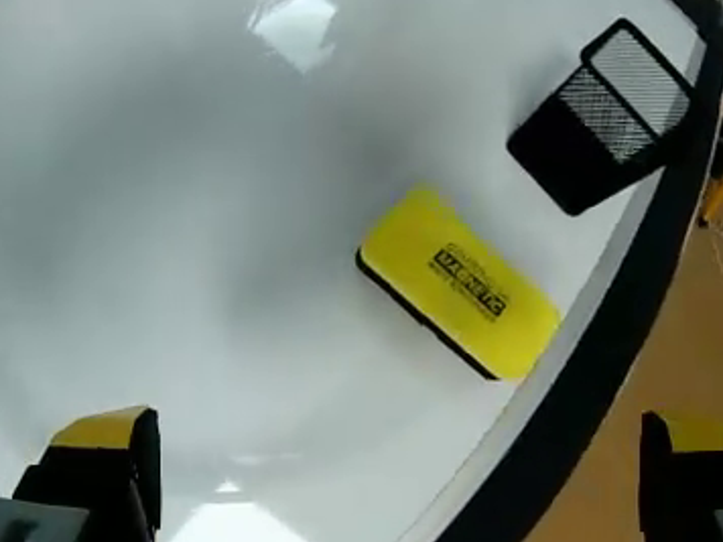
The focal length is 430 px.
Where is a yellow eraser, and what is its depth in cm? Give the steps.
Position in the image: (437, 268)
Opposite edges: (384, 218), (534, 358)
Apparent span = √((534 - 384)² + (358 - 218)²) = 205 px
Physical span ≈ 10.7 cm
Distance = focal length × physical span / apparent span = 430 × 10.7 / 205 = 22.4 cm
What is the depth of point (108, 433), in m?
0.070
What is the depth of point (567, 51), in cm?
33.0
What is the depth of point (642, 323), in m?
0.268
